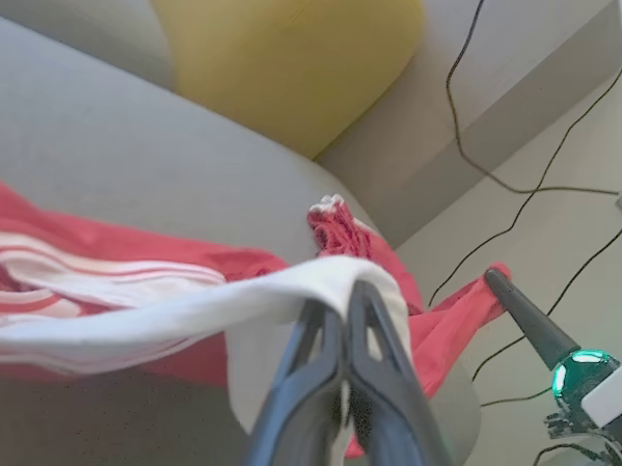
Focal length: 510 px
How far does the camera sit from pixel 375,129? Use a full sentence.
The estimated depth of pixel 375,129 from the camera is 98.2 cm.

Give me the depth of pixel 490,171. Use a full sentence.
Seen from the camera, pixel 490,171 lies at a depth of 100.3 cm.

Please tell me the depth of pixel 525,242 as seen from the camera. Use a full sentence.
The estimated depth of pixel 525,242 from the camera is 93.5 cm.

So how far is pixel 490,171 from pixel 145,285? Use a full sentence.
As the crow flies, pixel 490,171 to pixel 145,285 is 86.0 cm.

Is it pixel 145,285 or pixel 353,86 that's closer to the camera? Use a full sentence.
Checking pixel 145,285 against pixel 353,86, the one with less depth is pixel 145,285.

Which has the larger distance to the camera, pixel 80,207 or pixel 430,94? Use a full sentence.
Of pixel 80,207 and pixel 430,94, the one sitting further away is pixel 430,94.

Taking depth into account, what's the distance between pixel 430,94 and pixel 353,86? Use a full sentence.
A straight line from pixel 430,94 to pixel 353,86 would be 14.7 cm long.

